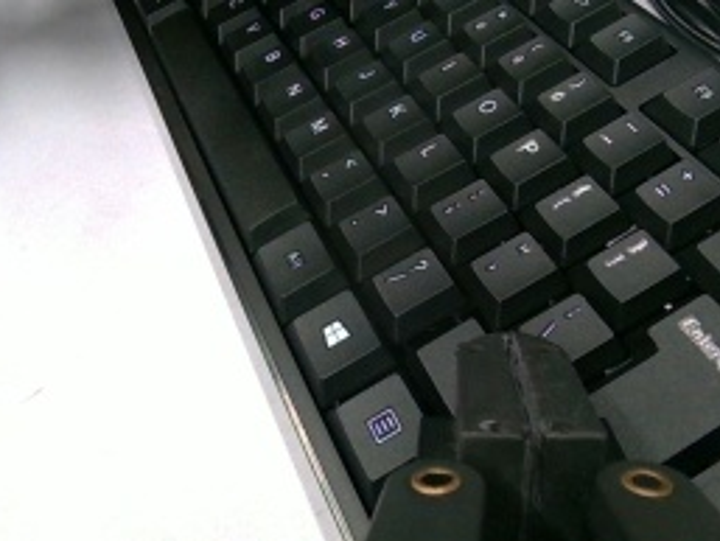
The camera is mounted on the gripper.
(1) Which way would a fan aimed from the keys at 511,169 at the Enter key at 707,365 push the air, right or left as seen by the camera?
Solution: right
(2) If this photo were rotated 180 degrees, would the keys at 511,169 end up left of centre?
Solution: yes
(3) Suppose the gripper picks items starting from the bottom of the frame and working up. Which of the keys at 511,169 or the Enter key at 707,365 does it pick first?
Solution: the Enter key
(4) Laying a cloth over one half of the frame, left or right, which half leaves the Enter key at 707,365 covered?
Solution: right
